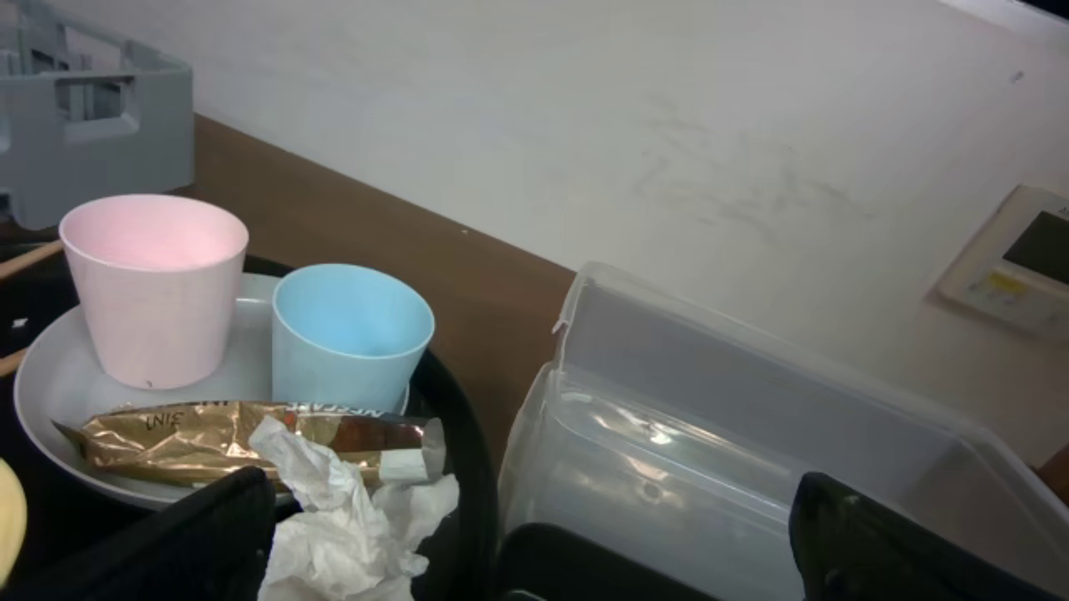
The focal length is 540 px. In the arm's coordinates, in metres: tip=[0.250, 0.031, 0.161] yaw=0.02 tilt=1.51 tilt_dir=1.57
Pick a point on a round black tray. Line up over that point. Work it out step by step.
Round black tray: pixel (75, 516)
Spot straight below the gripper: below the picture
Error right in the picture ≈ -0.143 m
Error up in the picture ≈ 0.089 m
Picture right, in the arm's axes = (cos(yaw), sin(yaw)) = (cos(0.02), sin(0.02)) = (1.000, 0.020)
Picture up, in the arm's axes = (-sin(yaw), cos(yaw)) = (-0.020, 1.000)
Move = error right · picture right + error up · picture up = -0.143 · (1.000, 0.020) + 0.089 · (-0.020, 1.000) = (-0.145, 0.086) m
New position = tip + move = (0.250, 0.031) + (-0.145, 0.086) = (0.105, 0.117) m
Distance to move = √((-0.145)² + 0.086²) = 0.169 m
Lined up before moving (within 0.02 m)? 0.169 ≥ 0.02, so no
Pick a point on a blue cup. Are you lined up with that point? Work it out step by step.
Blue cup: pixel (354, 319)
Spot straight below the gripper: below the picture
Error right in the picture ≈ -0.066 m
Error up in the picture ≈ 0.195 m
Picture right, in the arm's axes = (cos(yaw), sin(yaw)) = (cos(0.02), sin(0.02)) = (1.000, 0.020)
Picture up, in the arm's axes = (-sin(yaw), cos(yaw)) = (-0.020, 1.000)
Move = error right · picture right + error up · picture up = -0.066 · (1.000, 0.020) + 0.195 · (-0.020, 1.000) = (-0.070, 0.194) m
New position = tip + move = (0.250, 0.031) + (-0.070, 0.194) = (0.180, 0.225) m
Distance to move = √((-0.070)² + 0.194²) = 0.206 m
Lined up (within 0.02 m)? 0.206 ≥ 0.02, so no
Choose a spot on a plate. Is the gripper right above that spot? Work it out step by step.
Plate: pixel (64, 389)
Spot straight below the gripper: below the picture
Error right in the picture ≈ -0.189 m
Error up in the picture ≈ 0.146 m
Picture right, in the arm's axes = (cos(yaw), sin(yaw)) = (cos(0.02), sin(0.02)) = (1.000, 0.020)
Picture up, in the arm's axes = (-sin(yaw), cos(yaw)) = (-0.020, 1.000)
Move = error right · picture right + error up · picture up = -0.189 · (1.000, 0.020) + 0.146 · (-0.020, 1.000) = (-0.192, 0.142) m
New position = tip + move = (0.250, 0.031) + (-0.192, 0.142) = (0.058, 0.173) m
Distance to move = √((-0.192)² + 0.142²) = 0.239 m
Lined up (within 0.02 m)? 0.239 ≥ 0.02, so no
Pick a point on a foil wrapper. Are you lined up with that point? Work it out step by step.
Foil wrapper: pixel (169, 443)
Spot straight below the gripper: below the picture
Error right in the picture ≈ -0.123 m
Error up in the picture ≈ 0.117 m
Picture right, in the arm's axes = (cos(yaw), sin(yaw)) = (cos(0.02), sin(0.02)) = (1.000, 0.020)
Picture up, in the arm's axes = (-sin(yaw), cos(yaw)) = (-0.020, 1.000)
Move = error right · picture right + error up · picture up = -0.123 · (1.000, 0.020) + 0.117 · (-0.020, 1.000) = (-0.125, 0.115) m
New position = tip + move = (0.250, 0.031) + (-0.125, 0.115) = (0.125, 0.146) m
Distance to move = √((-0.125)² + 0.115²) = 0.170 m
Lined up (within 0.02 m)? 0.170 ≥ 0.02, so no
